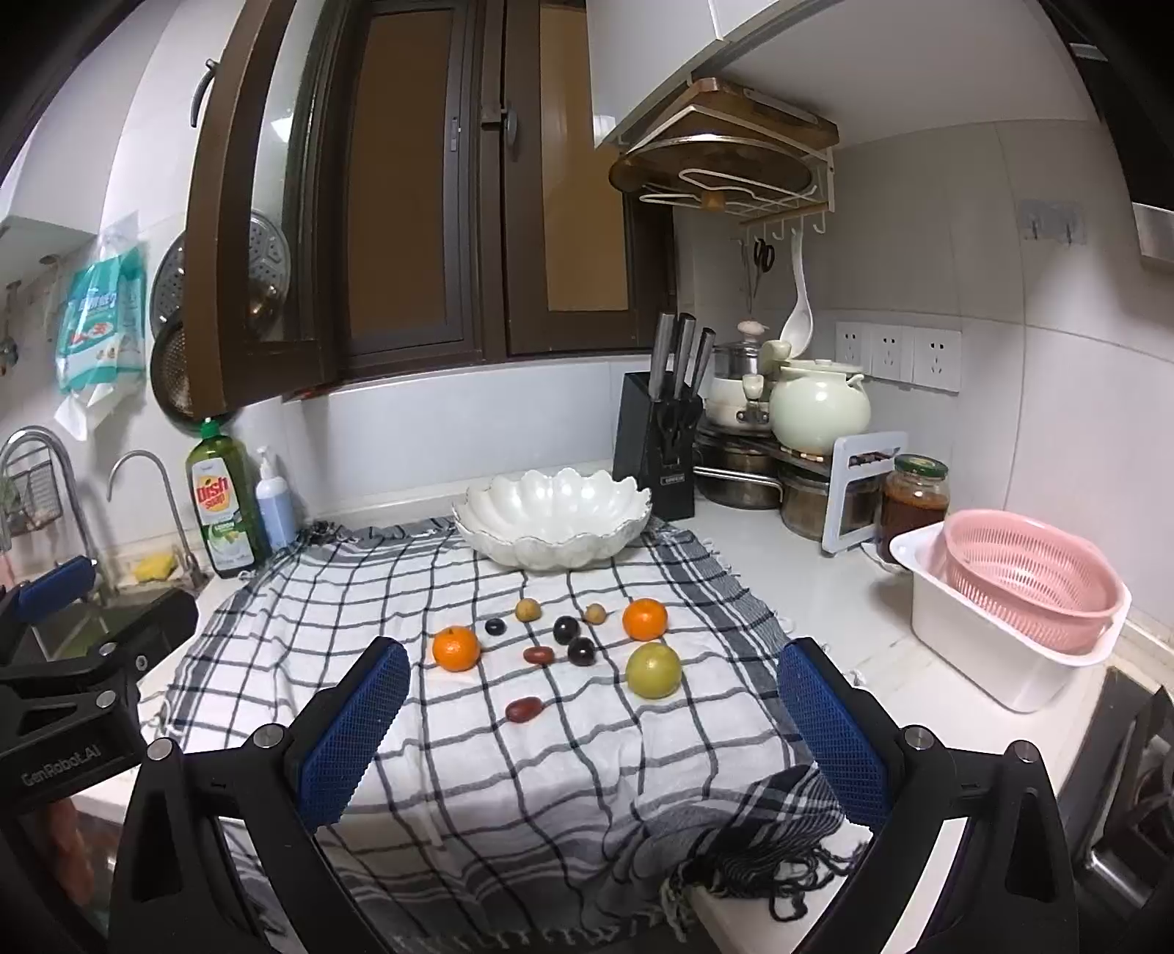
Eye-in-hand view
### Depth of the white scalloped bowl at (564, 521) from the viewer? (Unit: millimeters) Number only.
711

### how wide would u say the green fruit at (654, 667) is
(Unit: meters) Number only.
0.046

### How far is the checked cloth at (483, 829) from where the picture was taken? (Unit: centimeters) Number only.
26.3

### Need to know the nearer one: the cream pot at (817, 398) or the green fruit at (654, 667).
green fruit

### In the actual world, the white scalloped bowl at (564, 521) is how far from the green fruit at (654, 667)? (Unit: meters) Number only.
0.391

